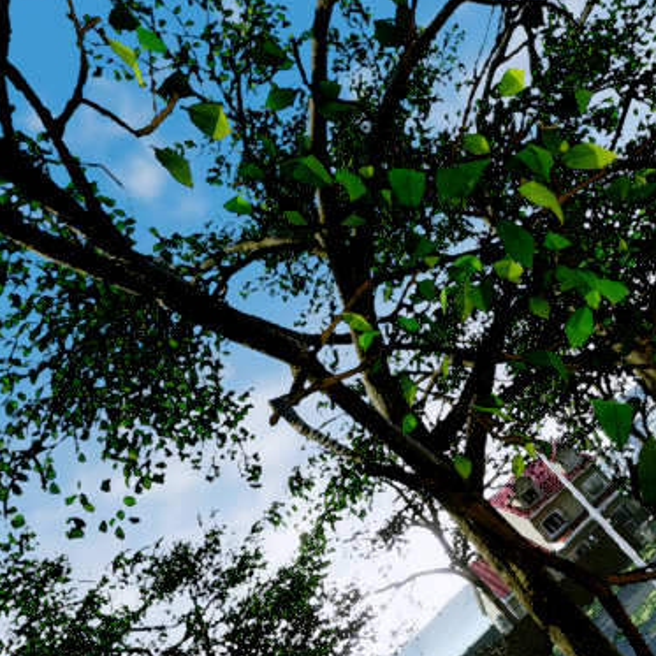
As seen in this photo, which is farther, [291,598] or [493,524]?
[291,598]

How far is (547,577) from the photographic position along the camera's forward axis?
4854mm

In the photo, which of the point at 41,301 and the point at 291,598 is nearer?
the point at 41,301

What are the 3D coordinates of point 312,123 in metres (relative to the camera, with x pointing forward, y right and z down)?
(5.99, -0.13, -2.17)

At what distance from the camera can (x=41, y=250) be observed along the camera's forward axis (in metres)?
2.52

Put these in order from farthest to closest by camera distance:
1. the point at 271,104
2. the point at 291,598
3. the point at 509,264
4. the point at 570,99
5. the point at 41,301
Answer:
1. the point at 291,598
2. the point at 41,301
3. the point at 271,104
4. the point at 570,99
5. the point at 509,264

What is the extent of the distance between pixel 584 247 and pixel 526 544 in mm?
7002

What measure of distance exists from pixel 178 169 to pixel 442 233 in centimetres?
3717

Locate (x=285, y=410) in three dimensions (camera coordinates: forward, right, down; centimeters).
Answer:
(231, -15, 32)

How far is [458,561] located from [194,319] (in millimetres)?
40496

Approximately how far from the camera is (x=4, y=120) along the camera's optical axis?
1.45m

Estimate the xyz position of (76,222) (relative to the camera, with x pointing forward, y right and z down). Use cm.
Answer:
(174, -70, -31)

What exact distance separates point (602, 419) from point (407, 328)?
0.70 metres

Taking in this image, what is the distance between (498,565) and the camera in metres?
5.16

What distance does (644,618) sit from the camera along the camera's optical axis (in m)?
21.1

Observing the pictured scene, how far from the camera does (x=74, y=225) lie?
1.75m

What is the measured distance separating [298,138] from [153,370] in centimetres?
468

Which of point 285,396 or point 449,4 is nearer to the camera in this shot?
point 285,396

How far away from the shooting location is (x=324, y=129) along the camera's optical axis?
599 cm

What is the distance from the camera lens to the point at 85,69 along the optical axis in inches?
60.5

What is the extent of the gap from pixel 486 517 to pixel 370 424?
109 inches

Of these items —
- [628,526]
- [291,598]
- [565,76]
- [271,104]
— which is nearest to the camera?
[271,104]

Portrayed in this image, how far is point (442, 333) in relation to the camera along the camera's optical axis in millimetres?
1925
